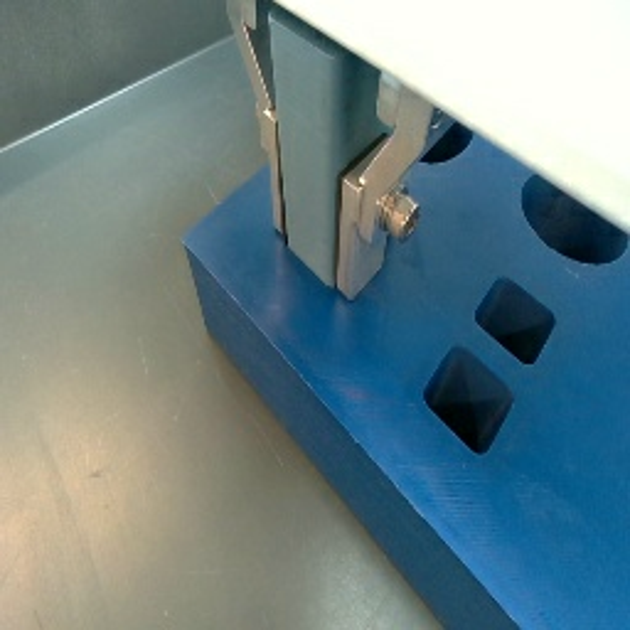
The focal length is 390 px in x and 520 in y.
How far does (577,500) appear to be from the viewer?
0.393 feet

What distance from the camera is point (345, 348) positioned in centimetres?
14.1

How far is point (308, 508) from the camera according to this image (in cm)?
15.8

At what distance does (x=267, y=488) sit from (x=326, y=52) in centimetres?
12.5

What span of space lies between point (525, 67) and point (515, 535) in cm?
10.1

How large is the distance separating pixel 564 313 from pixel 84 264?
234 millimetres

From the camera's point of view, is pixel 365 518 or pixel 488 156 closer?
pixel 365 518

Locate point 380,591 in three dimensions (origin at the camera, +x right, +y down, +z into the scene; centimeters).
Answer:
(2.7, 7.9, 14.4)

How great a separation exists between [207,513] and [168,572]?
0.069ft

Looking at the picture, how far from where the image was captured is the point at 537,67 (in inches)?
2.42

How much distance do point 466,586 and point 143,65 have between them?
32.0 centimetres

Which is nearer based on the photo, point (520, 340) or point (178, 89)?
point (520, 340)

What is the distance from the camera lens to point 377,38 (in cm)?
7.9

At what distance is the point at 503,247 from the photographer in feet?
0.524

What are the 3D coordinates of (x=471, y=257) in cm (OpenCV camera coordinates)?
(6.7, -1.8, 15.8)

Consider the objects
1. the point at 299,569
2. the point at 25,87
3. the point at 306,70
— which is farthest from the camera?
the point at 25,87

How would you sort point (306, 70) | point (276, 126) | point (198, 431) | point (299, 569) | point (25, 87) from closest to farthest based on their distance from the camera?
point (306, 70) → point (276, 126) → point (299, 569) → point (198, 431) → point (25, 87)

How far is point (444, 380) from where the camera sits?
0.476 ft

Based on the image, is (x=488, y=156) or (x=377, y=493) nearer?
(x=377, y=493)

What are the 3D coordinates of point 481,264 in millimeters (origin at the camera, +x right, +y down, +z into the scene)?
(71, -15, 156)

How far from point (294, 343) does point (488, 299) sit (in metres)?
0.079

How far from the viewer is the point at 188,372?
0.184 meters

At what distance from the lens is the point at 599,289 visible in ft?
0.492
